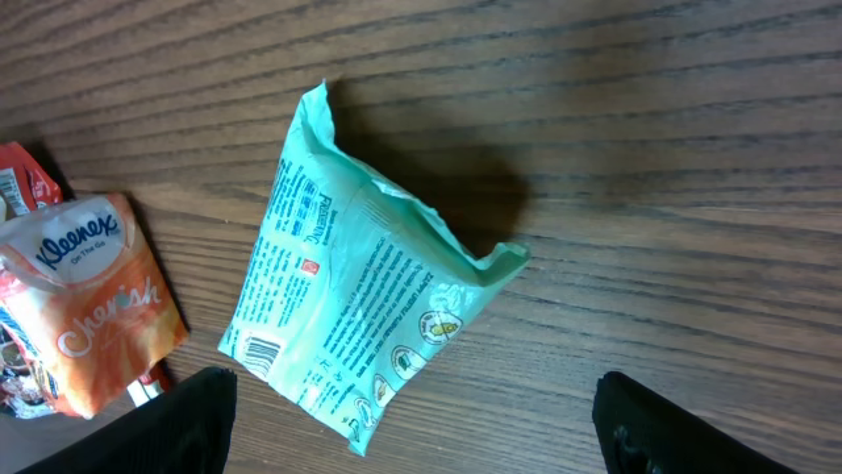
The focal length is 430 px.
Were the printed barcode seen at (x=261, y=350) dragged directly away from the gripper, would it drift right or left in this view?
Left.

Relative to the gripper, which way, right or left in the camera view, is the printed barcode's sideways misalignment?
Left.

